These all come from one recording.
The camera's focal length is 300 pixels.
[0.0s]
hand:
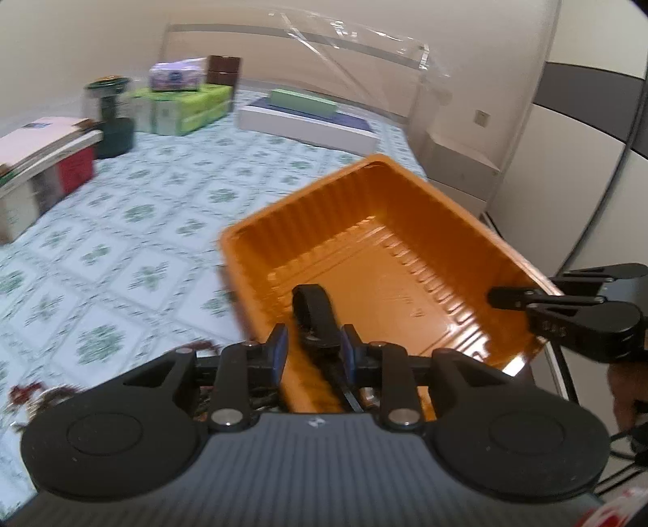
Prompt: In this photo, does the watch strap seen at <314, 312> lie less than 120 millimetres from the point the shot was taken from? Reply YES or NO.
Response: NO

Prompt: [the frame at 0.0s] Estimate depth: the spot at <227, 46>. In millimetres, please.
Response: 1368 millimetres

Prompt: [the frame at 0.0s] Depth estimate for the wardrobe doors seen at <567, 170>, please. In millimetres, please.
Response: 967 millimetres

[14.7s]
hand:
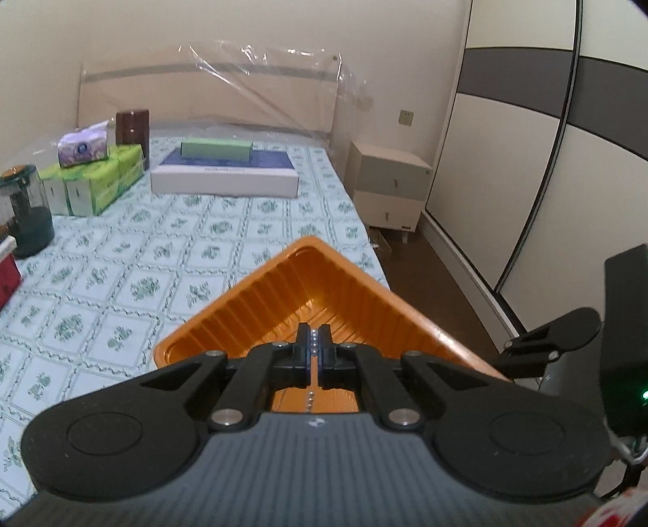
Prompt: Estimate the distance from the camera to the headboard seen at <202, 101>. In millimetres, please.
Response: 1360 millimetres

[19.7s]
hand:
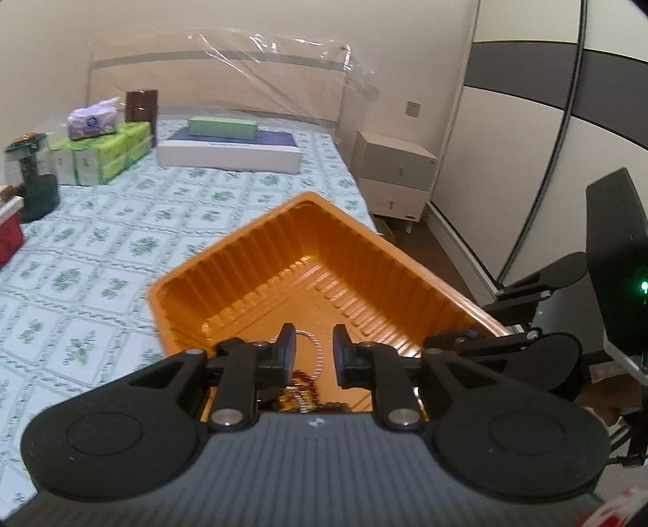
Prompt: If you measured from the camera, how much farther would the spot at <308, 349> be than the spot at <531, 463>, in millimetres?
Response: 227 millimetres

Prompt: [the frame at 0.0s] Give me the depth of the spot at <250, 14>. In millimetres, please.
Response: 1262 millimetres

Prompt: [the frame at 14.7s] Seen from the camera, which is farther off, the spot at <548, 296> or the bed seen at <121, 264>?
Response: the spot at <548, 296>

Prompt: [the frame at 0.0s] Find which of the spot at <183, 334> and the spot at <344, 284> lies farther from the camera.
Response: the spot at <344, 284>

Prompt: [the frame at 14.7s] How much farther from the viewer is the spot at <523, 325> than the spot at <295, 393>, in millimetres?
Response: 736 millimetres

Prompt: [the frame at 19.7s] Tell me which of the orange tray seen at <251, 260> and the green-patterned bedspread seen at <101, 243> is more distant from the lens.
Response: the green-patterned bedspread

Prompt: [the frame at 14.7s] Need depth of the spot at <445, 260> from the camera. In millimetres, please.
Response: 1542 millimetres

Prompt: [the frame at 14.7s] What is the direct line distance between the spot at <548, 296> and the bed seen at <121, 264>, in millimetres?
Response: 1268 millimetres

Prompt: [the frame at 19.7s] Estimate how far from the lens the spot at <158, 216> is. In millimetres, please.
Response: 459 millimetres

